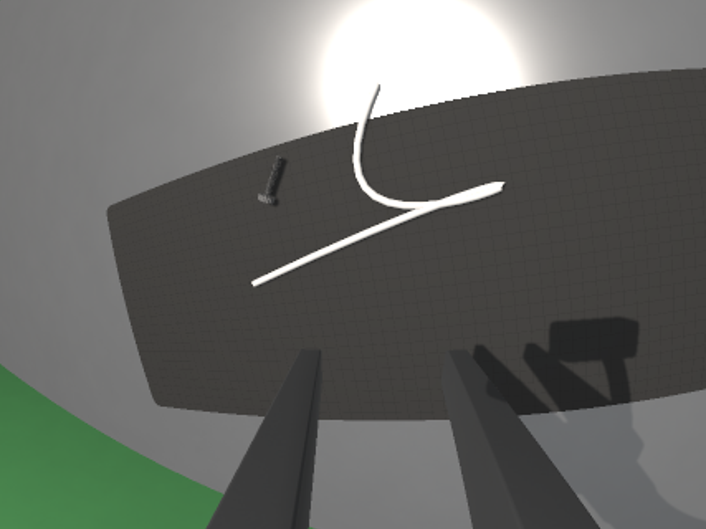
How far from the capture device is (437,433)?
329 millimetres

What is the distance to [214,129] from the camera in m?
0.352

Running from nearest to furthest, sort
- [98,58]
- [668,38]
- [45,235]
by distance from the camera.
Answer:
[668,38]
[98,58]
[45,235]

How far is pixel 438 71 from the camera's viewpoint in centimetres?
27.8

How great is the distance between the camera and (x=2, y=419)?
0.686 meters

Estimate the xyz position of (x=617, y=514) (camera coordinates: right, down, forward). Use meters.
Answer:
(0.250, 0.232, 0.280)

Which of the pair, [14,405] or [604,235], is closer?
[604,235]

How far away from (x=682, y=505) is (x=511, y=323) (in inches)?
10.63

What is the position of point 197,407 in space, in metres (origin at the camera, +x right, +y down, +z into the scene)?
(-0.174, 0.161, 0.421)

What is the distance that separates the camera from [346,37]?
0.296 meters

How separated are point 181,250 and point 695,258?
17.86 inches

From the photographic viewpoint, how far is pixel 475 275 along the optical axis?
0.967ft

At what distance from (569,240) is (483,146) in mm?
91

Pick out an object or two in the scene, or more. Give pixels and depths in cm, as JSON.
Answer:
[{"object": "bolt", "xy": [271, 182], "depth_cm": 32.9}]

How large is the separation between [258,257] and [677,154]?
35.0 cm

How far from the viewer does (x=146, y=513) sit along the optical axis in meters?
0.543

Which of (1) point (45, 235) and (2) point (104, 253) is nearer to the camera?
(2) point (104, 253)

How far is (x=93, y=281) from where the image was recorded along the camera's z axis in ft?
1.494
